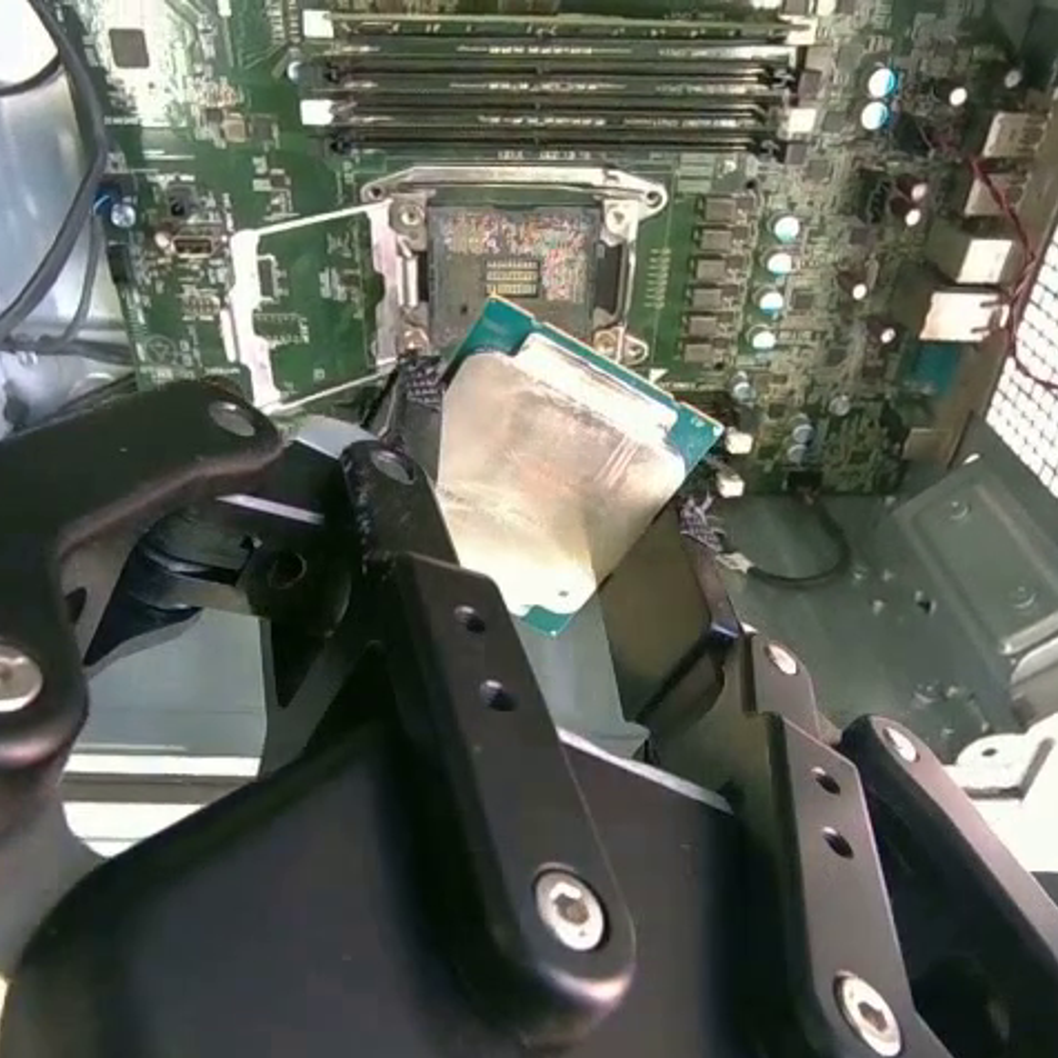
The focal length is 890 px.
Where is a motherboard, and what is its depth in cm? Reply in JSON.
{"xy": [719, 190], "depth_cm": 29.4}
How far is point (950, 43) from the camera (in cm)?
26.7
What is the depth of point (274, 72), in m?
0.28
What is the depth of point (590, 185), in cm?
29.2
